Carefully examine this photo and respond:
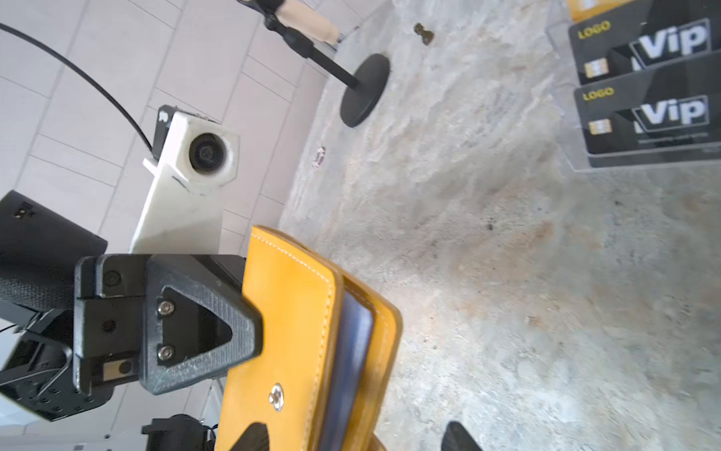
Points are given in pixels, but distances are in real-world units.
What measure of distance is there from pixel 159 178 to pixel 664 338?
0.294m

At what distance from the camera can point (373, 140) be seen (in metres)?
0.510

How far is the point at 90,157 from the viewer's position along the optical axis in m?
0.600

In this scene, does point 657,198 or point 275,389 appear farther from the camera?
point 657,198

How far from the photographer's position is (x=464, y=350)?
10.68 inches

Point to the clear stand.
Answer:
(611, 164)

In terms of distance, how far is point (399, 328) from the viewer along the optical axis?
4.04 inches

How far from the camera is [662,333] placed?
0.598ft

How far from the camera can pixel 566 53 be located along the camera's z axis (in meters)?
0.211

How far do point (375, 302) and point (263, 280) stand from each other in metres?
0.056

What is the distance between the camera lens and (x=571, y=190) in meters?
0.248

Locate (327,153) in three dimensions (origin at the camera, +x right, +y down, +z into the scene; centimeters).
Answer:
(-6.4, -12.3, 63.2)

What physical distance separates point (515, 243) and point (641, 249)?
0.258 ft

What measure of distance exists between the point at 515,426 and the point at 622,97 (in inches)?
7.89

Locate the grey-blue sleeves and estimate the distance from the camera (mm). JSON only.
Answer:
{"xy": [355, 343], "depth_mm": 107}

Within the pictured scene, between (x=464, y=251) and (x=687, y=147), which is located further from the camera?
(x=464, y=251)

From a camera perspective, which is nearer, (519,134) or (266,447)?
(266,447)

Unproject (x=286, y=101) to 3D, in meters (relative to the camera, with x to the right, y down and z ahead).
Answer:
(-0.172, -0.261, 0.772)

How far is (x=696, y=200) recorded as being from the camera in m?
0.191
